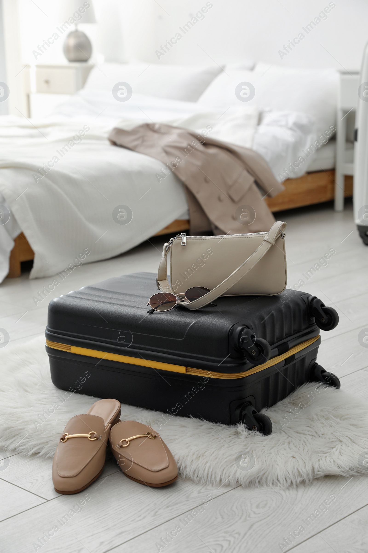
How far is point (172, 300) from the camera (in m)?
2.677
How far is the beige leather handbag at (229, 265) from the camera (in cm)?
268.7
